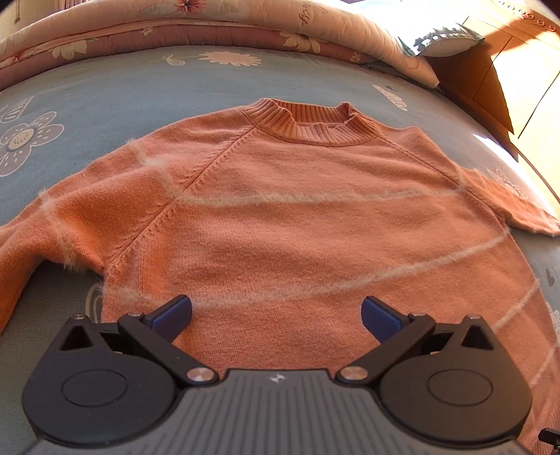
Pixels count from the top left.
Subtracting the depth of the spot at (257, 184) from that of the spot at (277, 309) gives -66 millimetres.
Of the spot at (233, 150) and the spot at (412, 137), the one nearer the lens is the spot at (233, 150).
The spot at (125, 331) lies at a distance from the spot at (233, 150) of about 211 millimetres.
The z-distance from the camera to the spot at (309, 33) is 613 millimetres.
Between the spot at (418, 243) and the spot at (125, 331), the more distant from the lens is the spot at (418, 243).
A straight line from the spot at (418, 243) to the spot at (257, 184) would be 160 millimetres long.
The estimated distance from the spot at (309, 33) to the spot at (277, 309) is 809 millimetres.
